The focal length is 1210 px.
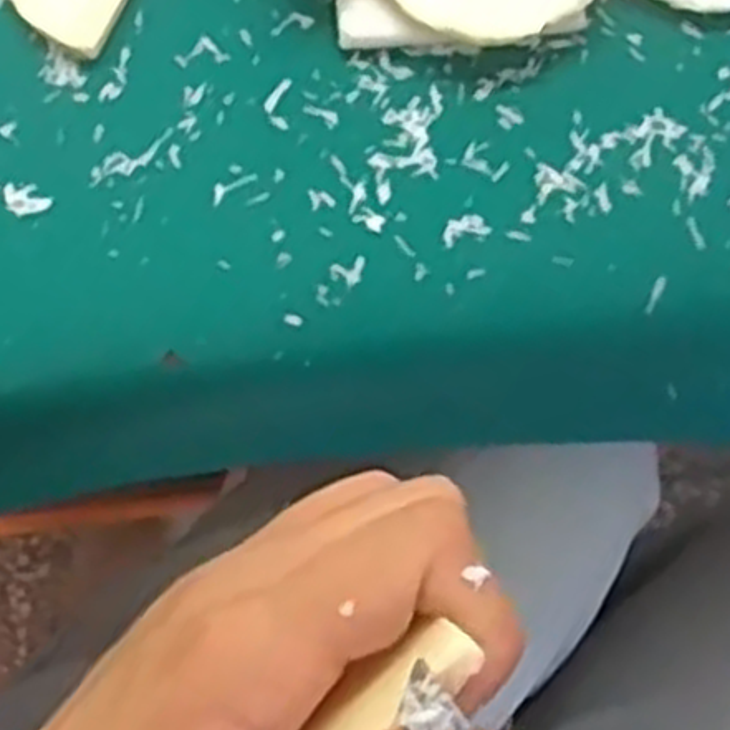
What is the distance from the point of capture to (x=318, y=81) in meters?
0.343

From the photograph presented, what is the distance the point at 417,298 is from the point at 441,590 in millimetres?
138

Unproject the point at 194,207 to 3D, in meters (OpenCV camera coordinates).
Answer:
(-0.047, -0.044, 0.333)

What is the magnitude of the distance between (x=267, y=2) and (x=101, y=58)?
51 millimetres

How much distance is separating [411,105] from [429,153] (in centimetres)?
1.6

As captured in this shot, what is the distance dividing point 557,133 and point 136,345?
131 millimetres

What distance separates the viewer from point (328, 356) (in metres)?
0.327

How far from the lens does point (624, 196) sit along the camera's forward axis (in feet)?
1.094

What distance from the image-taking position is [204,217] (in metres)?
0.332

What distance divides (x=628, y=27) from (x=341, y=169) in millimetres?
94

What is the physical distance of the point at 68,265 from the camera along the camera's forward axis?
1.079 feet

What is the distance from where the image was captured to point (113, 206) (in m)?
0.333

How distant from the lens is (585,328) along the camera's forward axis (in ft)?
1.095

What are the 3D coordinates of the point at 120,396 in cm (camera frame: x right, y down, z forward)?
(-6.7, 0.8, 33.1)

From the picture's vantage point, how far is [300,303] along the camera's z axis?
12.84 inches

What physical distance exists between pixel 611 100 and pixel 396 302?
0.086 metres

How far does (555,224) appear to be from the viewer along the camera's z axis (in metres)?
0.332

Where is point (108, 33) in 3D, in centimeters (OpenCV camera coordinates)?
(-7.4, -9.6, 34.3)
